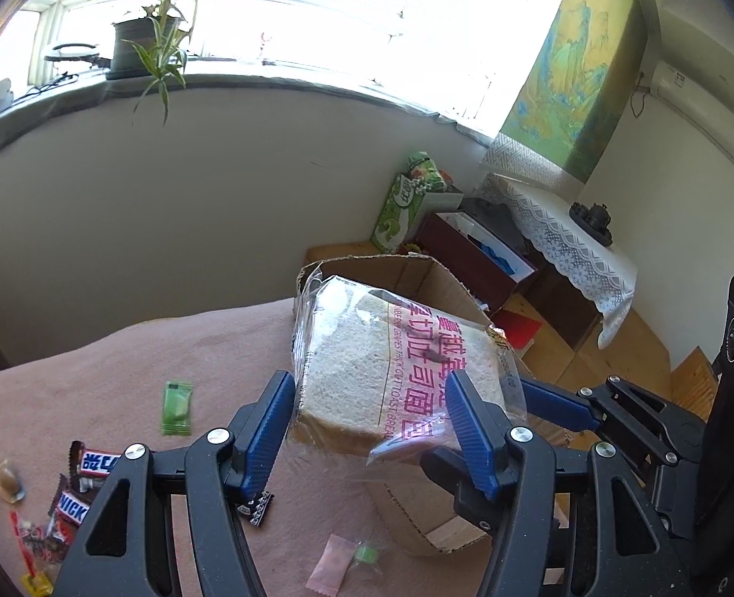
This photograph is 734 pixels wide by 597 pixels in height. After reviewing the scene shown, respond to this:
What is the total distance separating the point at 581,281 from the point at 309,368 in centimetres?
103.5

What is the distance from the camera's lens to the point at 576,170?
1.401 metres

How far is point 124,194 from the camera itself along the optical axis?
0.407 meters

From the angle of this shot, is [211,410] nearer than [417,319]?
No

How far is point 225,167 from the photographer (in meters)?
0.518

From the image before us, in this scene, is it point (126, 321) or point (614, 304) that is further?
point (614, 304)

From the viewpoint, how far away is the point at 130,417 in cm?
17.3

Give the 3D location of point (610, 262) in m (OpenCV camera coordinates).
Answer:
(0.818, -0.120, 0.777)

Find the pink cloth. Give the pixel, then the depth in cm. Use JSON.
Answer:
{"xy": [130, 364], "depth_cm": 20.2}

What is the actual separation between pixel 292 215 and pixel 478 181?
719 millimetres

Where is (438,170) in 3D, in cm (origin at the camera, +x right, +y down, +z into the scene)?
(21.7, -38.8, 84.7)

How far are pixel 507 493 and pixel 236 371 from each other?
0.234 meters

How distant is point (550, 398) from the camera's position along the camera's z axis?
4.88 inches

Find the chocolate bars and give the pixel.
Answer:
(82, 483)

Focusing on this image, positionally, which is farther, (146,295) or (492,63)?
(492,63)

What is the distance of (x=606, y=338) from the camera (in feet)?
2.546

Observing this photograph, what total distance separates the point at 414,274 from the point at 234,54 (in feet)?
3.740

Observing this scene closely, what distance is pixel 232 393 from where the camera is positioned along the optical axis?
22.5 cm

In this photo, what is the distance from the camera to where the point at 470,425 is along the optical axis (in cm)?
8.5
